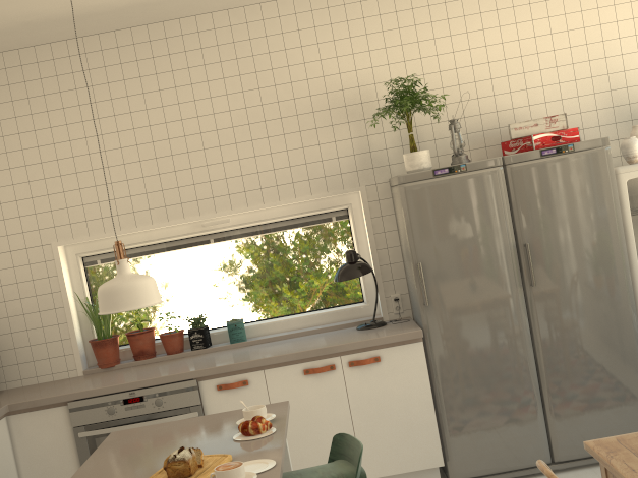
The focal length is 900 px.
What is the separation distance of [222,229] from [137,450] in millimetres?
2206

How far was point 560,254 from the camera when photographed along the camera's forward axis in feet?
15.9

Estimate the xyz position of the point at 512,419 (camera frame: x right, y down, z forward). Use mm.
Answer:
(1052, 983, 4886)

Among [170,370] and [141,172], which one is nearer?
[170,370]

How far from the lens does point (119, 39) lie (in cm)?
532

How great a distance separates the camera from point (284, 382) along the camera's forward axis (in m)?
4.83

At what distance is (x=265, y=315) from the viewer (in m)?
5.56

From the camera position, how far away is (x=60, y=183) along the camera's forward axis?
534cm

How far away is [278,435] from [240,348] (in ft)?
6.69

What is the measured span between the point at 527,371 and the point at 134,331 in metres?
2.35

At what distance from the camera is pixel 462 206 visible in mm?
4843

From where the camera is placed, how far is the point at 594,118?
211 inches

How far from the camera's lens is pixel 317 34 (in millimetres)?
5325

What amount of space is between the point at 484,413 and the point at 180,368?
5.53ft

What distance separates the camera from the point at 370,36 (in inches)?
210

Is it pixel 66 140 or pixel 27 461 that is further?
pixel 66 140

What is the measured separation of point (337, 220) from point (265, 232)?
1.47ft

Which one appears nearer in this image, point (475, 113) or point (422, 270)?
point (422, 270)

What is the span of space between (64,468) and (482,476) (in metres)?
2.29

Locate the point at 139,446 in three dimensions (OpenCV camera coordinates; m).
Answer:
(-0.71, 0.83, 3.53)

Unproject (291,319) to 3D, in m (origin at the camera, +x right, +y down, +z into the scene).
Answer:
(-0.17, 0.50, 5.53)
